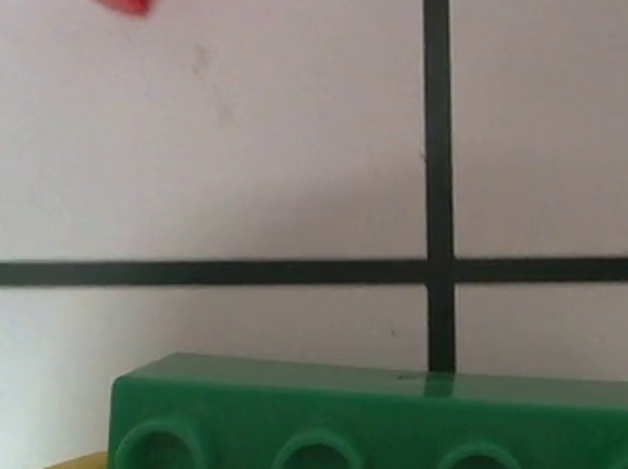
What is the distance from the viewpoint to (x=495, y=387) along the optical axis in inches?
3.38

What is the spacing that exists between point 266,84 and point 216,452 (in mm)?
56

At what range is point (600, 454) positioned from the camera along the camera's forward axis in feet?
0.241

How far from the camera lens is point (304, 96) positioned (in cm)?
11.2

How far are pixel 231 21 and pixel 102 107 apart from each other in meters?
0.024

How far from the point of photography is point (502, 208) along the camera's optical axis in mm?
106

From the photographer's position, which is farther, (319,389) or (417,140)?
(417,140)

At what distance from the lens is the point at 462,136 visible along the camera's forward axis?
0.108m

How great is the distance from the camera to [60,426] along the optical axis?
11.2 cm

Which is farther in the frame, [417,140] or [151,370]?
[417,140]

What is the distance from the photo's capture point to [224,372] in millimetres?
87

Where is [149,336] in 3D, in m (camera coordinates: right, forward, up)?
(-0.023, 0.112, -0.015)

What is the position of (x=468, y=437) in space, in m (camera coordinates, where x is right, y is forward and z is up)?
(0.016, 0.075, -0.020)

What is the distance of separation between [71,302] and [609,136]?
0.269 ft

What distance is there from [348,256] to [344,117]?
2.1 centimetres

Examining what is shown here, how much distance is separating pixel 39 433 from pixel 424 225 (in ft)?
0.207

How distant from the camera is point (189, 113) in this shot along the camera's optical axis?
0.375 feet

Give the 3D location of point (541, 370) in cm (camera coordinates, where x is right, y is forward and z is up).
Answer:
(3.2, 10.3, -1.9)

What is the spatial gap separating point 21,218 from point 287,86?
44 millimetres

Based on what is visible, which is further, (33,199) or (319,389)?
(33,199)

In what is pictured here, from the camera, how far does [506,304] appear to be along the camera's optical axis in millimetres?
105
